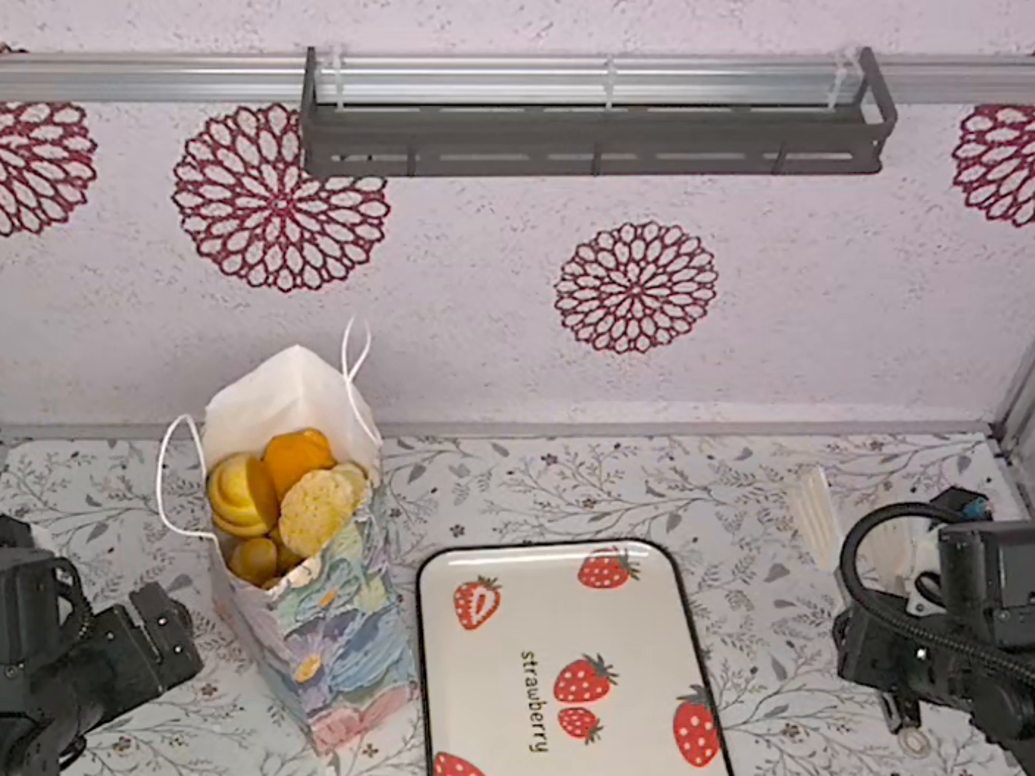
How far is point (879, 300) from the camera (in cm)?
116.6
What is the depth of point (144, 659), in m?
0.693
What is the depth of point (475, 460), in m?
1.225
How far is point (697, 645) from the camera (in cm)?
104.8
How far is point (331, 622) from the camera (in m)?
0.854
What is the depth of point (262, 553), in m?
0.929
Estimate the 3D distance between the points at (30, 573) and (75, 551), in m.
0.569
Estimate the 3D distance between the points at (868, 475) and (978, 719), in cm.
64.9
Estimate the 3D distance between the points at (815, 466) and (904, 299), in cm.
19.8
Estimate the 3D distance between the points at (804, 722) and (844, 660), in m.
0.252
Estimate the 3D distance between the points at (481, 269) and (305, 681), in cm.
48.6
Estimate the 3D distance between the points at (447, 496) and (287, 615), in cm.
42.3
